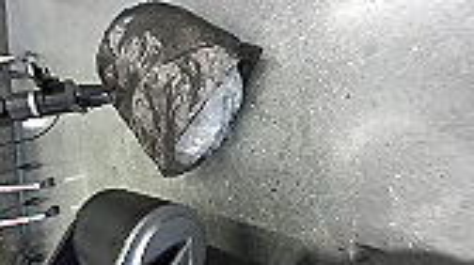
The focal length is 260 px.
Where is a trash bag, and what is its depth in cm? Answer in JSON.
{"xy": [176, 63], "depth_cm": 46.0}
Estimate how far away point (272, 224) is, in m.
0.54
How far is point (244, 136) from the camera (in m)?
0.57
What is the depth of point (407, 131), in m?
0.38
